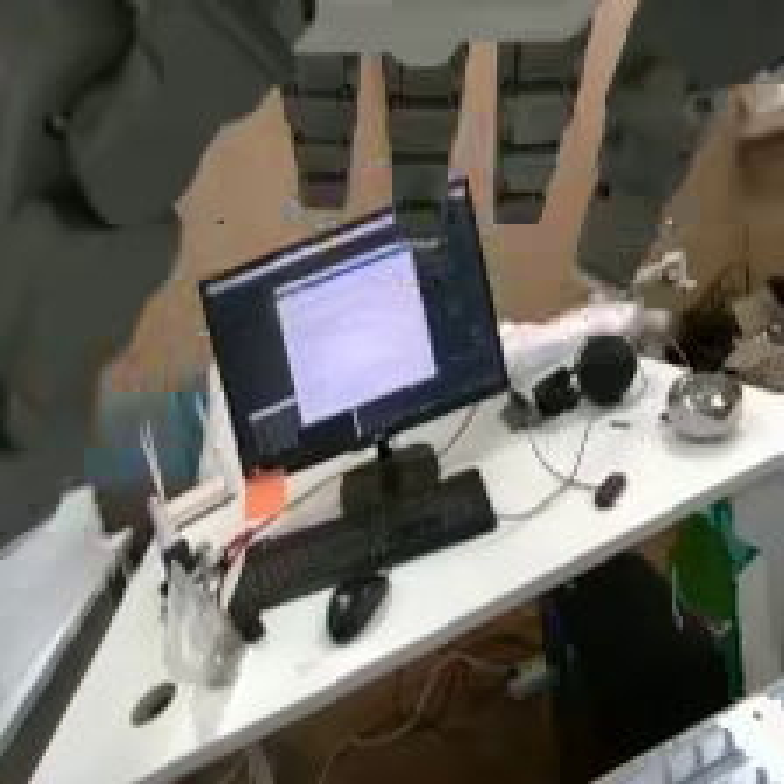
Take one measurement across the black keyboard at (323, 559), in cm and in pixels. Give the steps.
Actual size ~ 44.4 cm
Opposite edges: (232, 601), (484, 487)
Size in pixels = sqrt((484 - 232)**2 + (601 - 487)**2) = 277 px
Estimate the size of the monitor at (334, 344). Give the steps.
Actual size ~ 54.1 cm
Opposite edges: (224, 386), (489, 286)
Size in pixels = sqrt((489 - 224)**2 + (386 - 286)**2) = 283 px
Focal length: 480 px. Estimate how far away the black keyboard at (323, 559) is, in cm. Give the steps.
Depth = focal length * actual size / size in pixels = 480 * 44.4 / 277 = 76.9 cm
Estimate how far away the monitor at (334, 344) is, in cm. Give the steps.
Depth = focal length * actual size / size in pixels = 480 * 54.1 / 283 = 91.8 cm
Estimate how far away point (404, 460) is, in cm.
101.0
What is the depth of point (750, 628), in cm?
99.6
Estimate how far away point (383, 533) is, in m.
0.808
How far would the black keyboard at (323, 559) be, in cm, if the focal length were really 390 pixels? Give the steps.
Depth = focal length * actual size / size in pixels = 390 * 44.4 / 277 = 62.5 cm
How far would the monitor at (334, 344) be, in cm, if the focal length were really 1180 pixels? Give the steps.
Depth = focal length * actual size / size in pixels = 1180 * 54.1 / 283 = 225.6 cm
